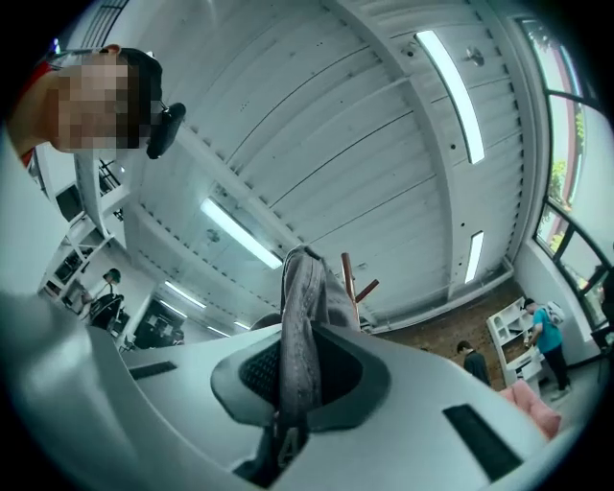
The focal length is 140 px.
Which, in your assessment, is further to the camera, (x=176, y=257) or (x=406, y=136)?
(x=176, y=257)

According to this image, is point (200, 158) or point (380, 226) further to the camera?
point (380, 226)

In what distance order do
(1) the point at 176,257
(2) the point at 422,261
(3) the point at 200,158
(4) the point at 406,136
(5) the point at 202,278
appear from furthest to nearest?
1. (5) the point at 202,278
2. (1) the point at 176,257
3. (2) the point at 422,261
4. (3) the point at 200,158
5. (4) the point at 406,136

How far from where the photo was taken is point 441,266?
6.900 ft

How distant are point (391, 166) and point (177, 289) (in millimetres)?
4807

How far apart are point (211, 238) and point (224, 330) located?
5.35 meters

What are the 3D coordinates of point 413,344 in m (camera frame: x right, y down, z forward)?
(2.524, 2.357, 2.617)

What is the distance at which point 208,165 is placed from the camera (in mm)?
1275

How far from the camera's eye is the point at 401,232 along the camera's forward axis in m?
1.78

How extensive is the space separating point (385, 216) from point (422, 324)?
3.13 meters

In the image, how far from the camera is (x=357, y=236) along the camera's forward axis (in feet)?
6.20

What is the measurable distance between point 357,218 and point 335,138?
932 millimetres

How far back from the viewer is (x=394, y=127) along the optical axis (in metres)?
1.03

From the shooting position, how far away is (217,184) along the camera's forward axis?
1.57 metres

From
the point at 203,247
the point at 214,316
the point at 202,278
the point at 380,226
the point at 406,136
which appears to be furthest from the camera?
the point at 214,316

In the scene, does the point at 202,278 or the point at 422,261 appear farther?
the point at 202,278

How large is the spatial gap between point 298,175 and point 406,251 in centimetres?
188.3

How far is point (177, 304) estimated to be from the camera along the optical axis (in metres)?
4.24

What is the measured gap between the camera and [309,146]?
125.6 cm

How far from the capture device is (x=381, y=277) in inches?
94.59

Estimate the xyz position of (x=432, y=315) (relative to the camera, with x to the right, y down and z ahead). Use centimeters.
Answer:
(292.4, 161.3, 259.1)

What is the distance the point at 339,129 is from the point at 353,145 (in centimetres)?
20.1

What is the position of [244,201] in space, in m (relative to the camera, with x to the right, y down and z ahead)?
(-0.713, -0.502, 1.527)
